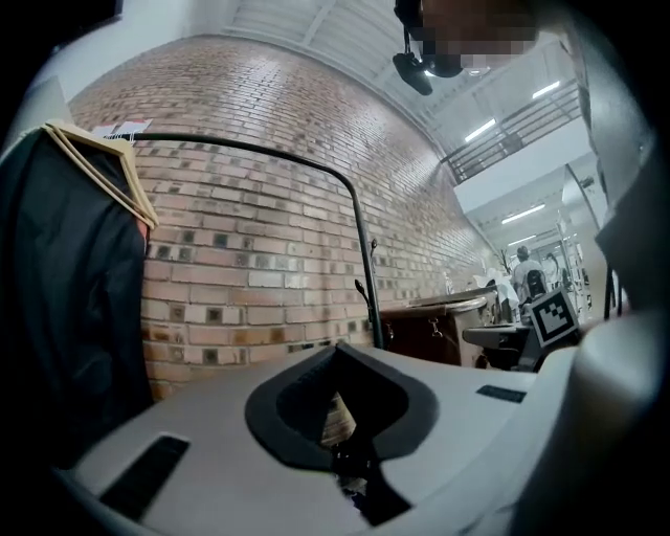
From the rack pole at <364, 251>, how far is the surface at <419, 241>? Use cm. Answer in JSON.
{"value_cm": 88.4}
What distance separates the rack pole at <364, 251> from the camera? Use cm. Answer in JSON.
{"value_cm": 45.9}
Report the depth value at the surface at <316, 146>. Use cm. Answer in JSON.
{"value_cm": 81.8}
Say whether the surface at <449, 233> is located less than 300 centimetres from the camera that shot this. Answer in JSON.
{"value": true}
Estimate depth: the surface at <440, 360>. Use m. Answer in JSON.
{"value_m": 0.403}
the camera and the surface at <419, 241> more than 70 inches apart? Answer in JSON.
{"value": false}
